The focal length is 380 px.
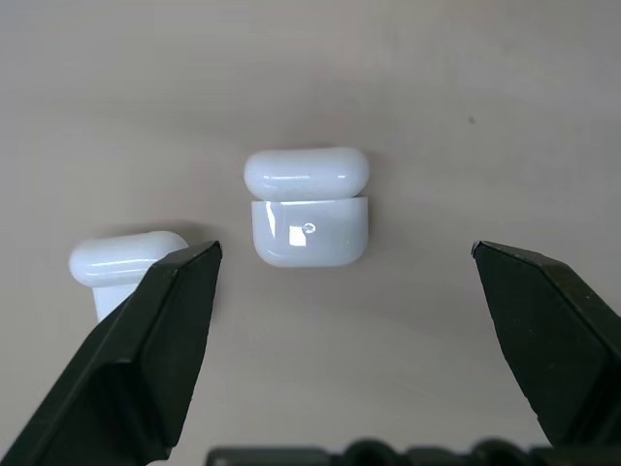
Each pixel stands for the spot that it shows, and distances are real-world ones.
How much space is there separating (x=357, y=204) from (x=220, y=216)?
0.056m

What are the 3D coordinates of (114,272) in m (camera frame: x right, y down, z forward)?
(-0.075, 0.014, 0.145)

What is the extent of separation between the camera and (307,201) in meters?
0.149

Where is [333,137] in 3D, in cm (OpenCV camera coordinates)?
(0.9, -3.8, 15.0)

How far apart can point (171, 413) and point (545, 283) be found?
0.246 feet

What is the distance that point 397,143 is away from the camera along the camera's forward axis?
0.150 metres

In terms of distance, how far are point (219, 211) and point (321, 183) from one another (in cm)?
4.4

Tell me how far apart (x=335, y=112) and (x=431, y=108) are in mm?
38

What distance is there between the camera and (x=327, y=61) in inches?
5.80

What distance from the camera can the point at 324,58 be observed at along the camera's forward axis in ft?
0.483

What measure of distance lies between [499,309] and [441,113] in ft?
0.291

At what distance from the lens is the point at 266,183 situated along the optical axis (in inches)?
5.76

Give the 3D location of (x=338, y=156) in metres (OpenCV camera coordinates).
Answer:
(0.011, -0.030, 0.147)

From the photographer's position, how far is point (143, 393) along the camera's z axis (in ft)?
0.202

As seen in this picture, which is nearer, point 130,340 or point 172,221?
point 130,340

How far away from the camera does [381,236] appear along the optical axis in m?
0.153

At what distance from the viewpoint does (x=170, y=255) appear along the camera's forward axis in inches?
3.36

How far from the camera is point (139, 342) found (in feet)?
0.199

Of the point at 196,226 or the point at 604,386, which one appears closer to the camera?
the point at 604,386

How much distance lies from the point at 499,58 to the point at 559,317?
4.60 inches

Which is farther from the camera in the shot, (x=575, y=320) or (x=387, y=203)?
(x=387, y=203)
